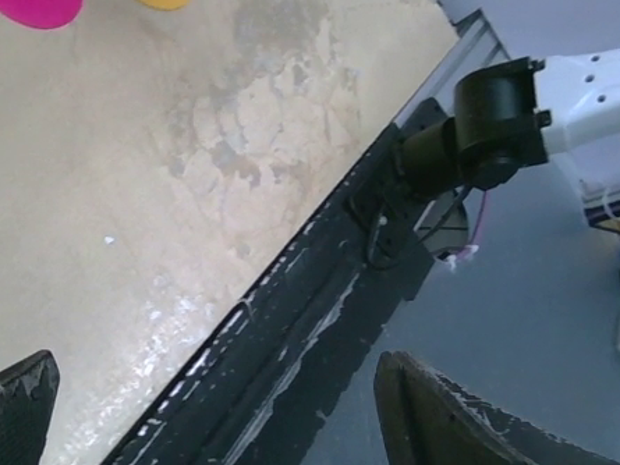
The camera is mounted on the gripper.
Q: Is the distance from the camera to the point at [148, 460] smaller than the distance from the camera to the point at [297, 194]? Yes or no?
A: Yes.
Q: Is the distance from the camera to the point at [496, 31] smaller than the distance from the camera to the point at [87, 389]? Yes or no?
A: No.
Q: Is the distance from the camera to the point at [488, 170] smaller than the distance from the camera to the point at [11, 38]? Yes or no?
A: No.
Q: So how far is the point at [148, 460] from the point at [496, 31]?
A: I get 66.7 centimeters.
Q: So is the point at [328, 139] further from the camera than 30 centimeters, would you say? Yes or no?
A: Yes.
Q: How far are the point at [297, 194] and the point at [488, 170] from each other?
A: It comes to 15.7 centimeters.
